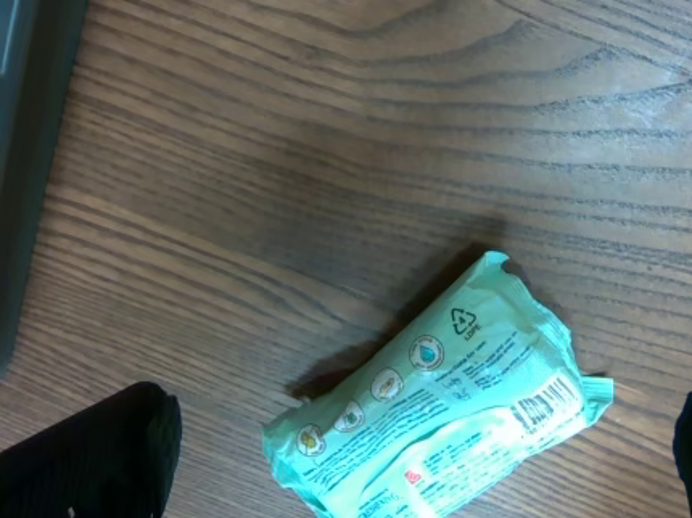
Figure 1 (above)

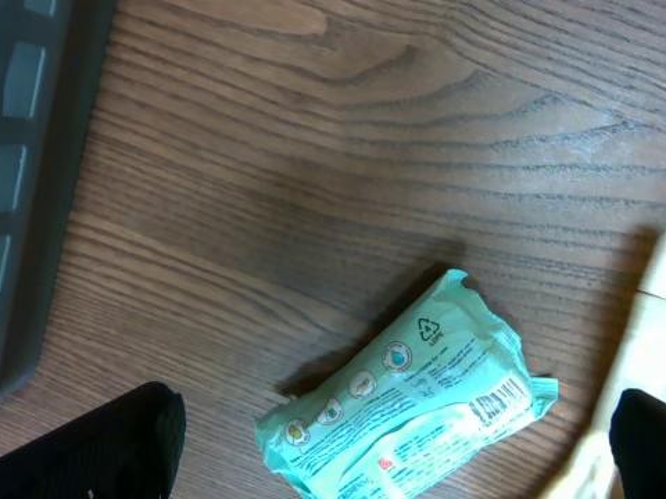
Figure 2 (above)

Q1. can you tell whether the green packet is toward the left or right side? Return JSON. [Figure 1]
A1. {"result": "right"}

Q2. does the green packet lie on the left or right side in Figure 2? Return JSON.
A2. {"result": "right"}

